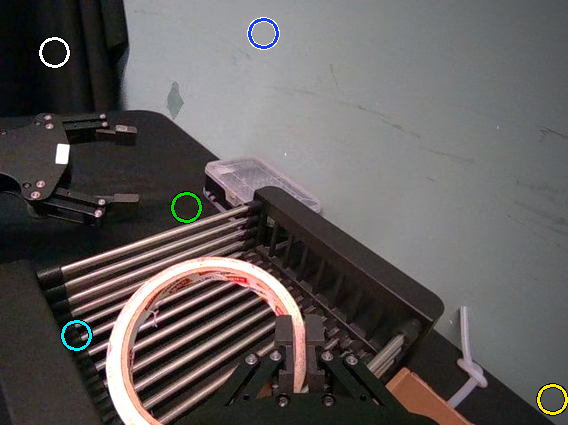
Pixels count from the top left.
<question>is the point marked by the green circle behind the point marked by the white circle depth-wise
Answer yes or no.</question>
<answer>No.</answer>
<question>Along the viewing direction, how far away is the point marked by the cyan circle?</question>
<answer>28 centimetres.</answer>
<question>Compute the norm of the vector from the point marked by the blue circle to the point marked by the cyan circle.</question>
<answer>42 centimetres.</answer>
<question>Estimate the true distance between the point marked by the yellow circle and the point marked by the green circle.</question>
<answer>45 centimetres.</answer>
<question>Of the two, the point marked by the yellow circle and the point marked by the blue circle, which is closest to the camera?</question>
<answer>The point marked by the yellow circle.</answer>
